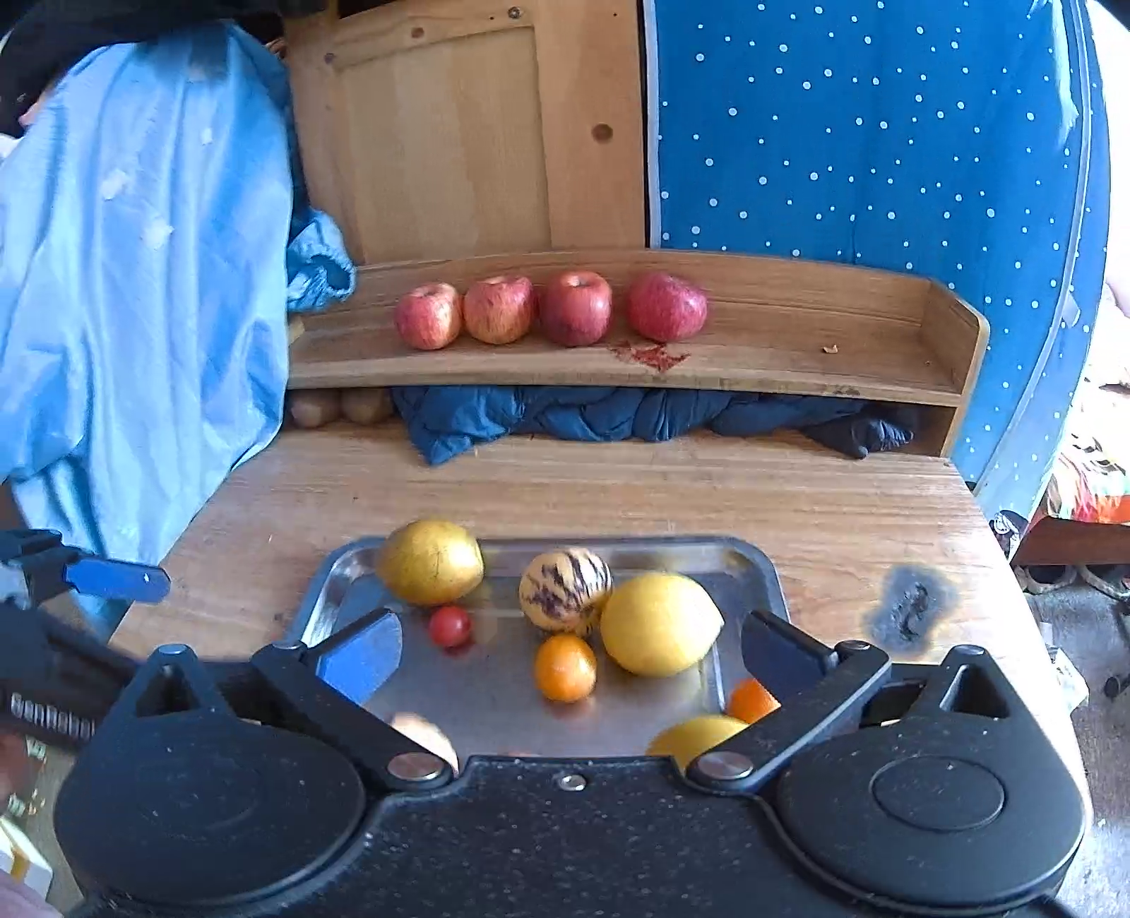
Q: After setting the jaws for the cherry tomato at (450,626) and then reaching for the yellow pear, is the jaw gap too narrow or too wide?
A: too narrow
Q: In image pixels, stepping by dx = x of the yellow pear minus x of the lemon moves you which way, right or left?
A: left
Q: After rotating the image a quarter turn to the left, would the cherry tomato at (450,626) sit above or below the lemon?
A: below
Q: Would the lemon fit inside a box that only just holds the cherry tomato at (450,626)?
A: no
